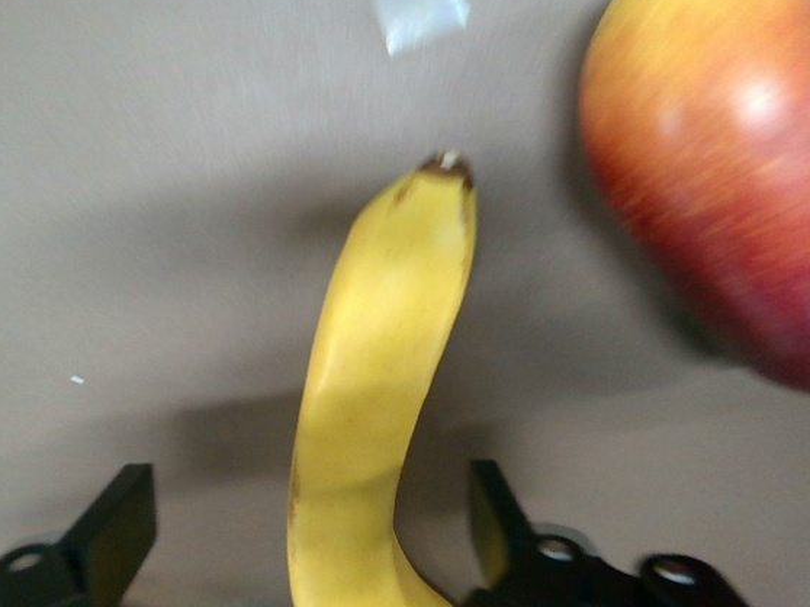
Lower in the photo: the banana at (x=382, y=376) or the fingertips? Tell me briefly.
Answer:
In the photo, the fingertips appear lower than the banana at (x=382, y=376).
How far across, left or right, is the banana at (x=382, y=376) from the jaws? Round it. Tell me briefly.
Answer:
The side-to-side move that centers the gripper on the banana at (x=382, y=376) is 2 cm right.
